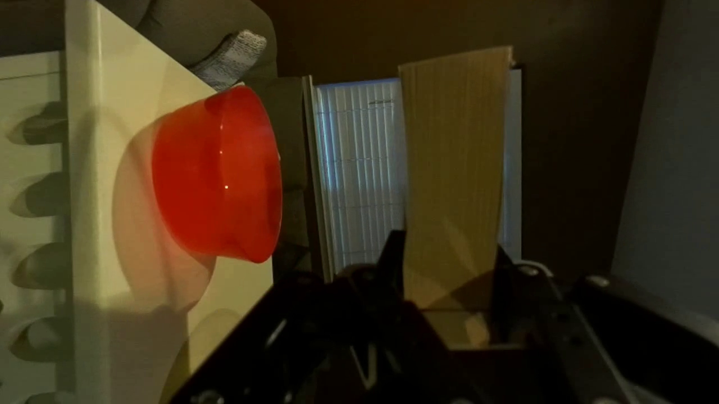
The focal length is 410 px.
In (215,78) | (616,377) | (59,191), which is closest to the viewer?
(616,377)

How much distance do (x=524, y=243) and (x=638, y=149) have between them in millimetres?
758

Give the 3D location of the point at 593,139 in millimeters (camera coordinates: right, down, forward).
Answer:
(1215, -346, 2171)

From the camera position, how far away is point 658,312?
4.20 inches

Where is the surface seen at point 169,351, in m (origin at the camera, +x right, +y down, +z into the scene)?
(-0.116, 0.089, 0.249)

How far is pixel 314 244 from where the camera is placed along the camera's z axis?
233.5 centimetres

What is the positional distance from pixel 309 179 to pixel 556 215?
54.58 inches

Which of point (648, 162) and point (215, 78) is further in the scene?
point (648, 162)

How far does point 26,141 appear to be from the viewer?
232 millimetres

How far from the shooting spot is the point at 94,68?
205 millimetres

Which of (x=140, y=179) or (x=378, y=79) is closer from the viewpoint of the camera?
(x=140, y=179)

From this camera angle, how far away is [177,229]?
25.0cm

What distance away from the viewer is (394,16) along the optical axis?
2.155 metres

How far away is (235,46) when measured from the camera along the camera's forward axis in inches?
63.84

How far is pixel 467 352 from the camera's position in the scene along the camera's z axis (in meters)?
0.095

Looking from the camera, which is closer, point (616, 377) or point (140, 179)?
point (616, 377)

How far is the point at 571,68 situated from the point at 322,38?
1.298m

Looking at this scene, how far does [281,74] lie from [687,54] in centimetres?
196.1

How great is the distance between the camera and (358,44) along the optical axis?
2.200 metres

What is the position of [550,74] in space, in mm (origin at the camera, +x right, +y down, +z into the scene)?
(962, -671, 2115)

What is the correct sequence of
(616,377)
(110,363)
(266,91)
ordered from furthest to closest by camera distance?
(266,91) > (110,363) > (616,377)

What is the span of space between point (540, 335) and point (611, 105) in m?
2.437

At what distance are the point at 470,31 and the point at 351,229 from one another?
4.176ft
